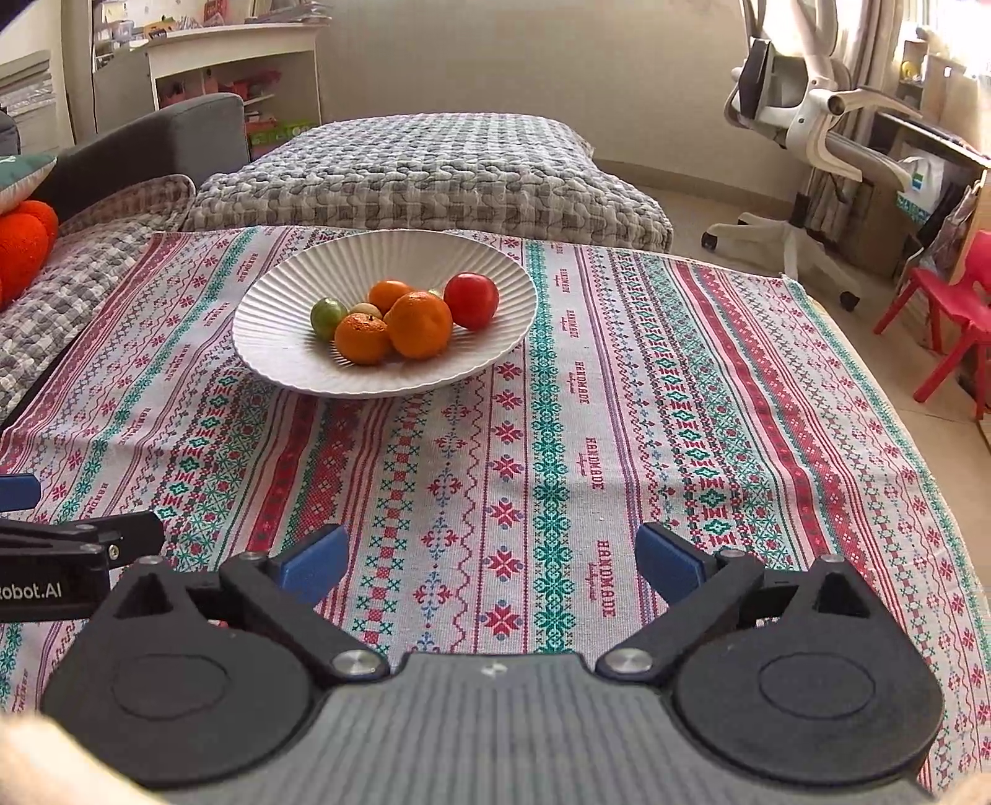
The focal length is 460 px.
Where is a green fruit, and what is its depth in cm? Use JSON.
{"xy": [328, 314], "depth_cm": 29.1}
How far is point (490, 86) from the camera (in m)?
1.500
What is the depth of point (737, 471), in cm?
24.3
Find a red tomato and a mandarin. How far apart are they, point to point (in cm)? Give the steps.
Red tomato: at (469, 295), depth ≈ 28.8 cm
Mandarin: at (421, 322), depth ≈ 26.6 cm
Difference across the image ≈ 3.6 cm
Depth difference = 28.8 - 26.6 = 2.2 cm
Total distance = √(difference across the image² + depth difference²) = √(3.6² + 2.2²) = 4.2 cm
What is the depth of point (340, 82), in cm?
147.1
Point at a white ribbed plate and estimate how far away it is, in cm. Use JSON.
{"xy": [277, 342], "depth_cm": 27.9}
